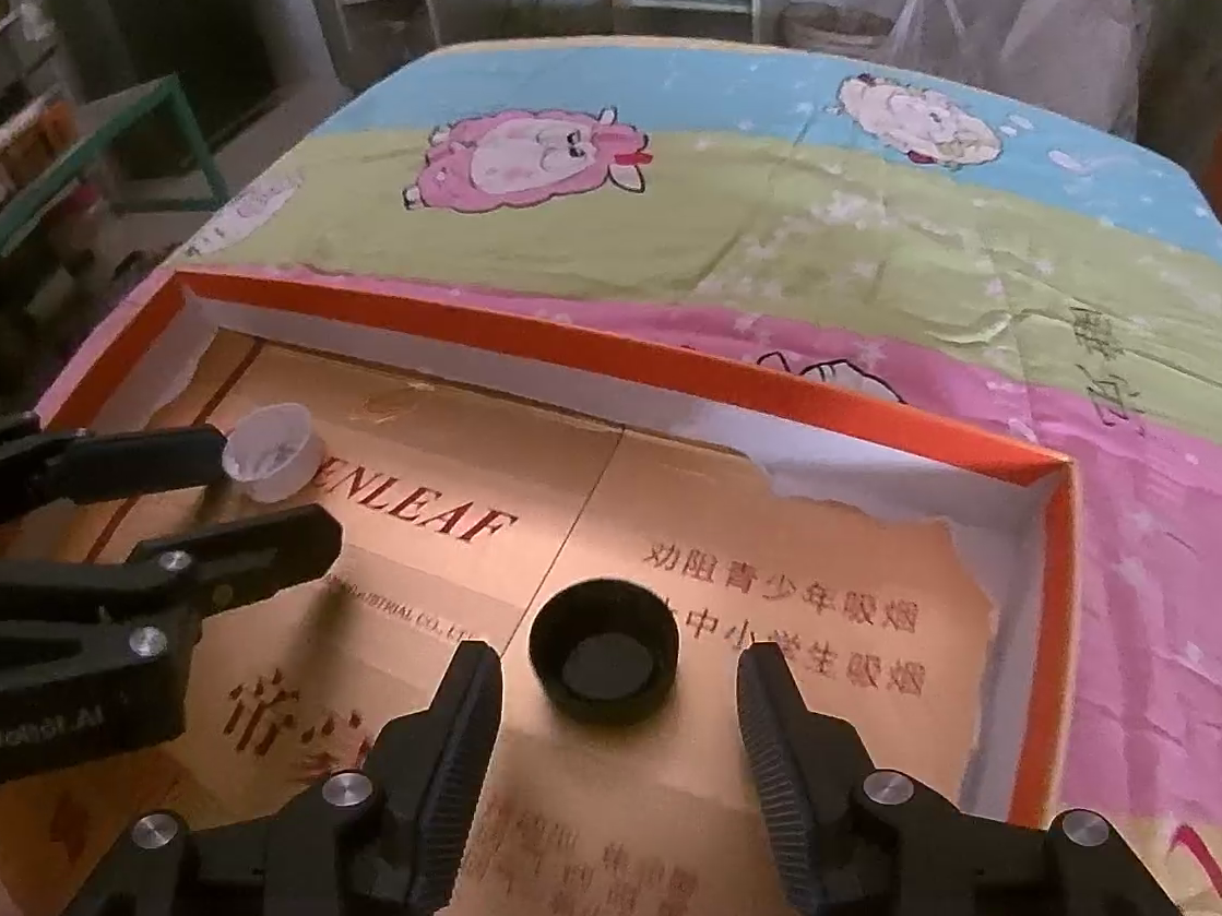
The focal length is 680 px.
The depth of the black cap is 14.0 cm.
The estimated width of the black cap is 3.0 cm.
